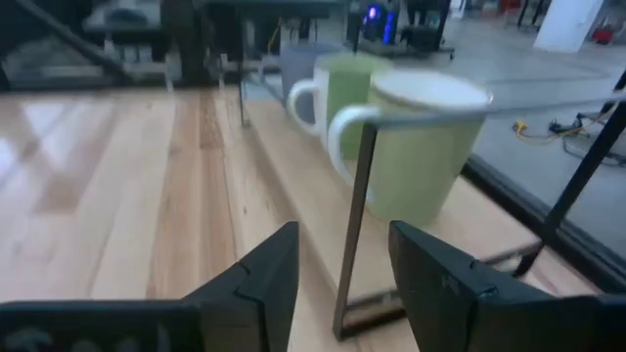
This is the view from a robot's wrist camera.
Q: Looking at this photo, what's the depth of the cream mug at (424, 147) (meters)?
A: 0.255 m
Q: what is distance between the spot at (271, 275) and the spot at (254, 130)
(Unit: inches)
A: 18.8 in
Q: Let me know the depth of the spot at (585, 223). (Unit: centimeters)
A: 173.8 cm
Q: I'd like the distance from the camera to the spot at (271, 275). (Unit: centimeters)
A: 6.7 cm
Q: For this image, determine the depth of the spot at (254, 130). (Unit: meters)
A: 0.527 m
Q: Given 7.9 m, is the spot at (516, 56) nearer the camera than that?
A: Yes
